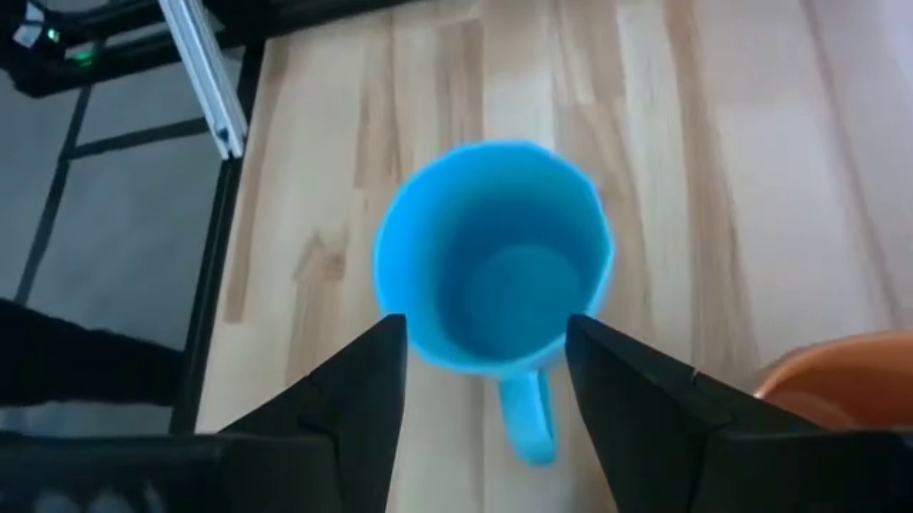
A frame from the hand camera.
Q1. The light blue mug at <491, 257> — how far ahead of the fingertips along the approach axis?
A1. 5.3 in

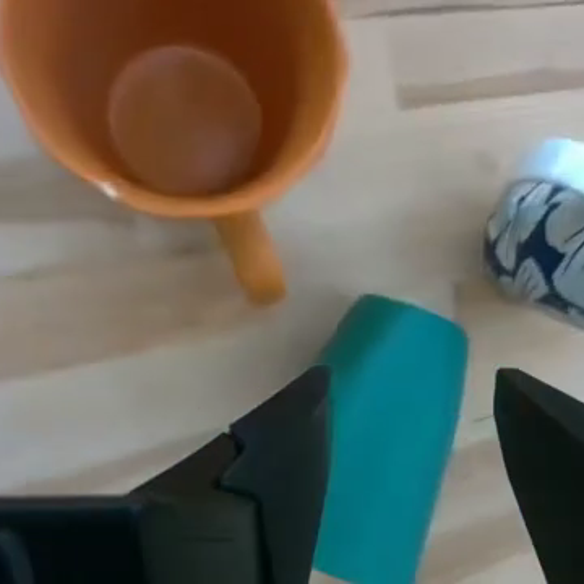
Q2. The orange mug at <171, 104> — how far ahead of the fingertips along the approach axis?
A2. 5.3 in

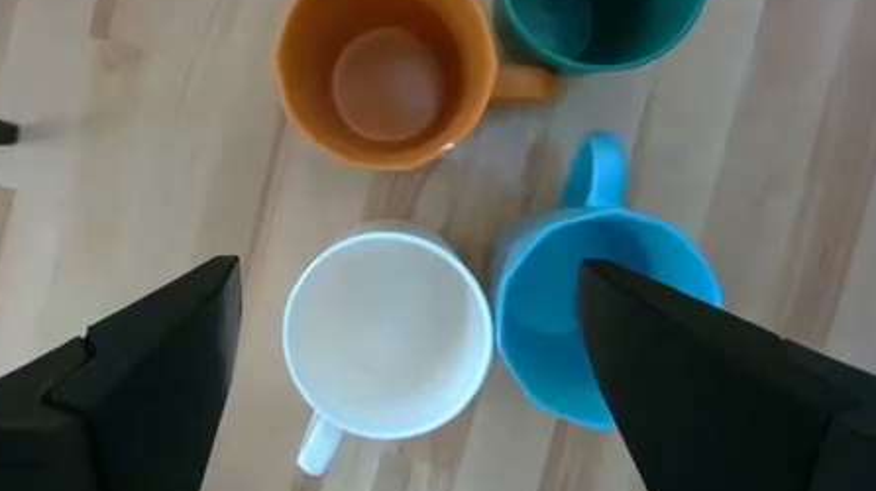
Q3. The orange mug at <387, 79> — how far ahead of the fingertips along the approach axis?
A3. 9.5 in

